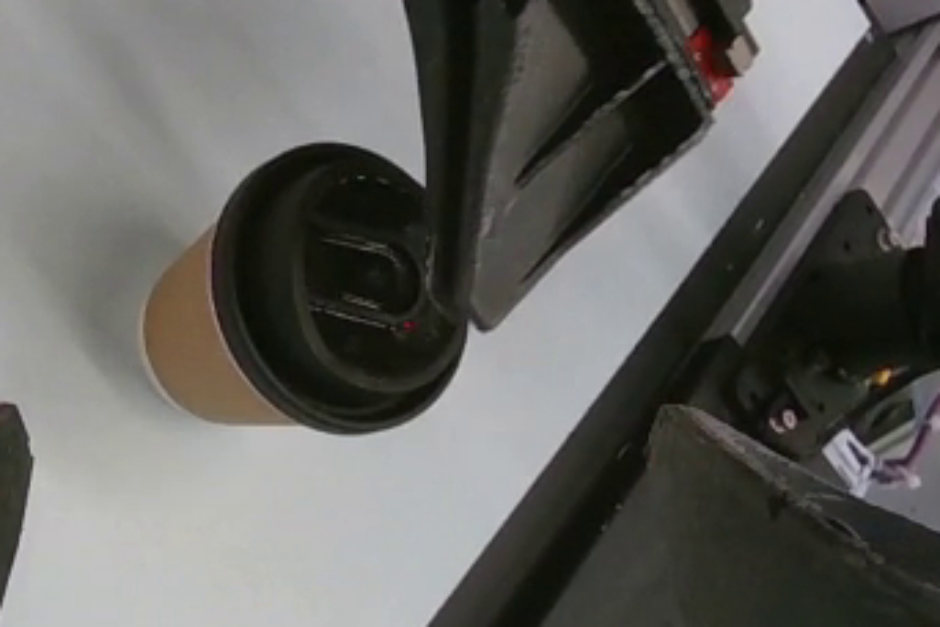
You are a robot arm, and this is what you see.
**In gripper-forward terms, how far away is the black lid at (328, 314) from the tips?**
4.4 in.

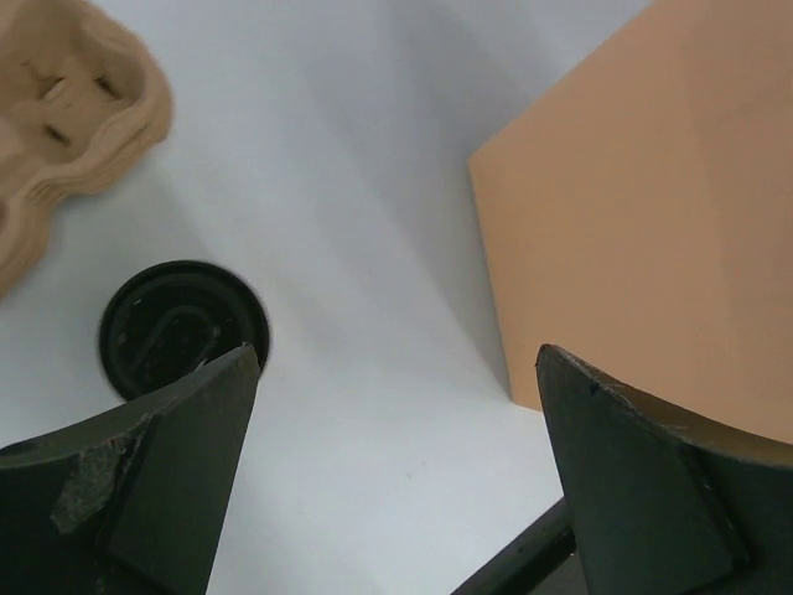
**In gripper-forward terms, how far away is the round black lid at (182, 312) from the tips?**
3.0 in.

